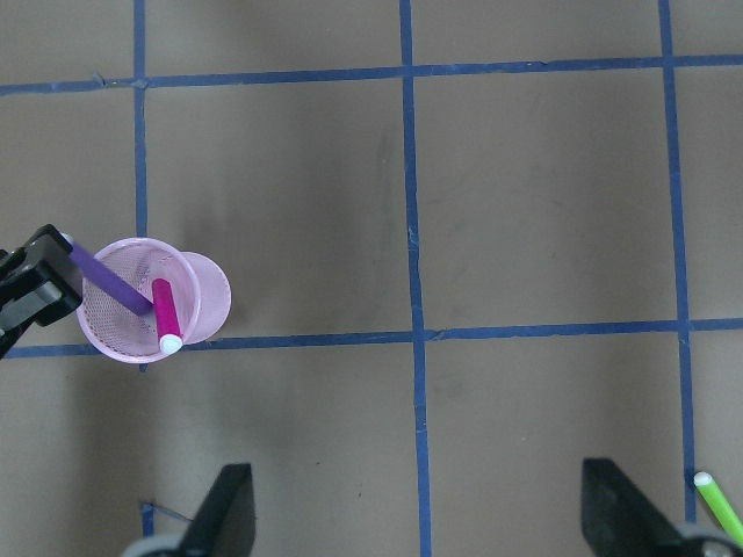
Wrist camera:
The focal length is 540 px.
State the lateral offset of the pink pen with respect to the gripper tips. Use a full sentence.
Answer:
Centering the tool tip on the pink pen calls for a sideways translation of 6.2 inches to the left.
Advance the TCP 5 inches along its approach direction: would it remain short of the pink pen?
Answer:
Yes.
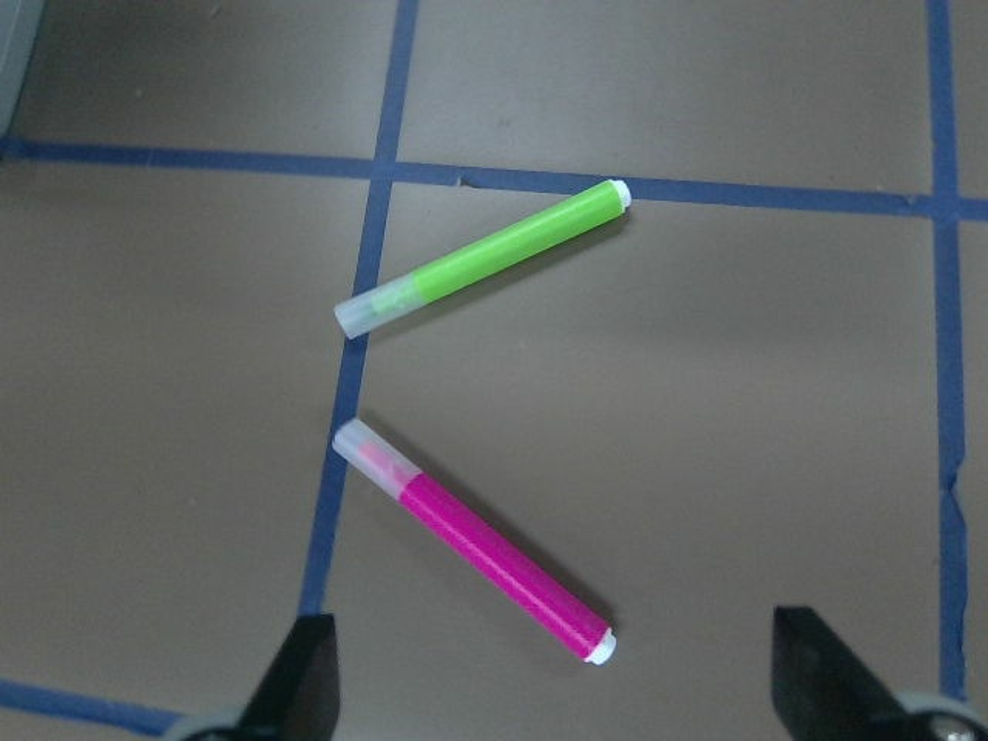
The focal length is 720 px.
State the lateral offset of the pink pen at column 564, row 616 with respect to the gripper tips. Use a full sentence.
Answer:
Centering the tool tip on the pink pen calls for a sideways translation of 0.5 inches to the right.
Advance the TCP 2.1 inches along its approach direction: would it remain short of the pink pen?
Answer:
Yes.
